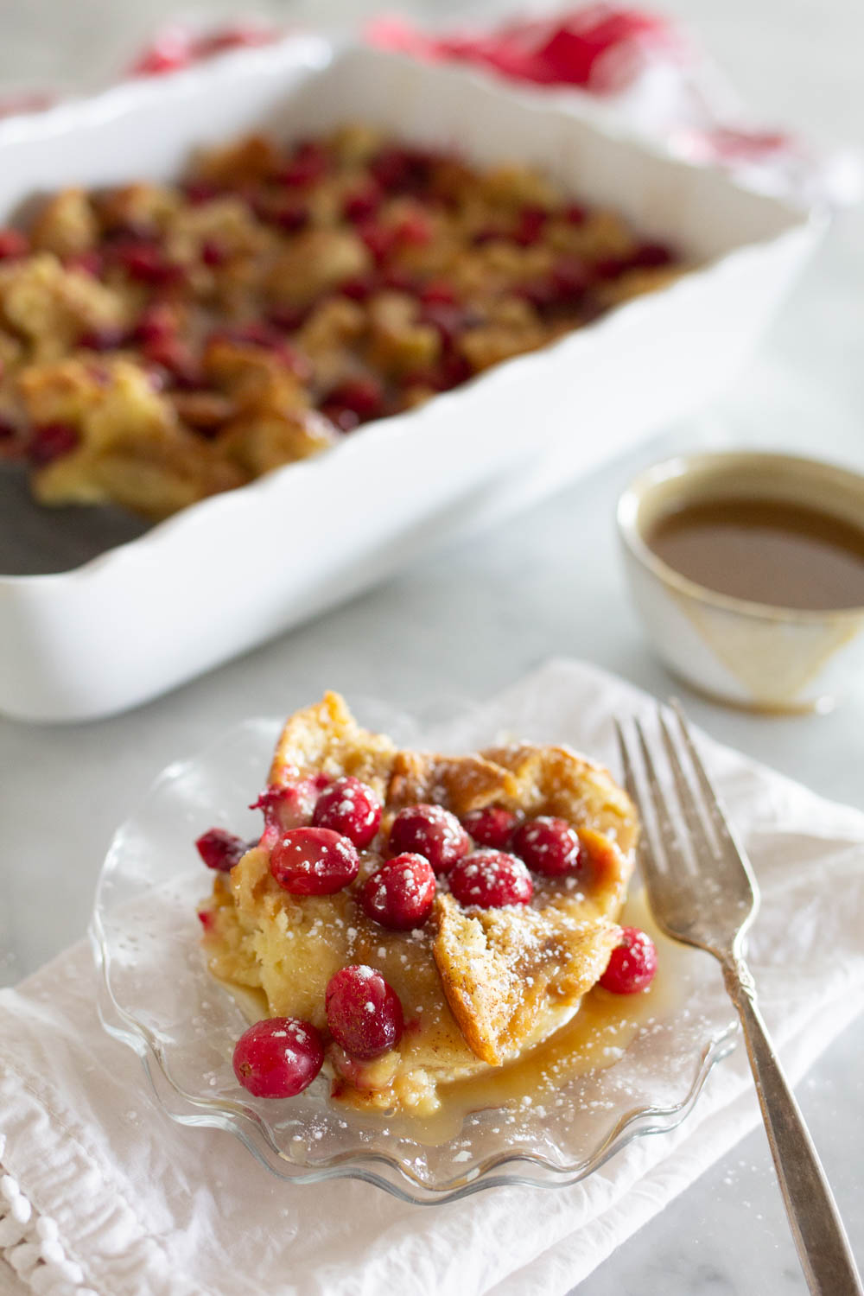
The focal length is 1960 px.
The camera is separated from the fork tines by 19.5 in.
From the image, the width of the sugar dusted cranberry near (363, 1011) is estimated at 0.6 in.
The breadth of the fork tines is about 0.9 in.
